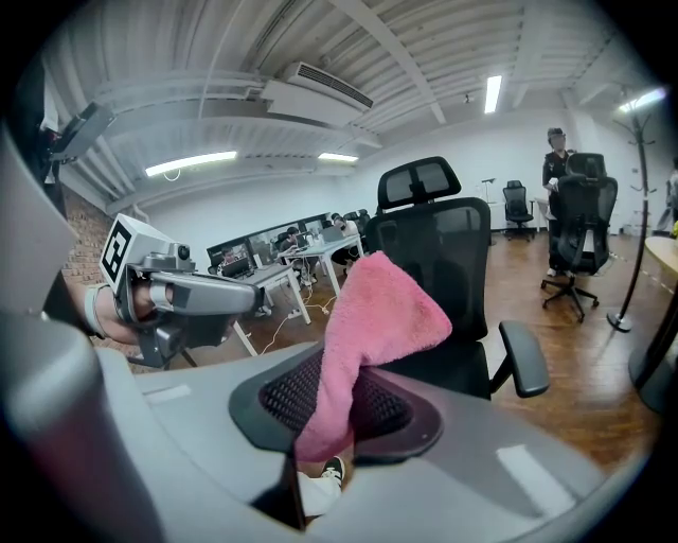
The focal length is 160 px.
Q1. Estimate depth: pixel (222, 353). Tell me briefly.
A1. Maybe 144.0 centimeters.

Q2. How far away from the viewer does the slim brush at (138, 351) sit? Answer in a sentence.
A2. I can't find the slim brush in this picture.

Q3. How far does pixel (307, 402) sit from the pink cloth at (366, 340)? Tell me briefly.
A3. 5.1 centimeters

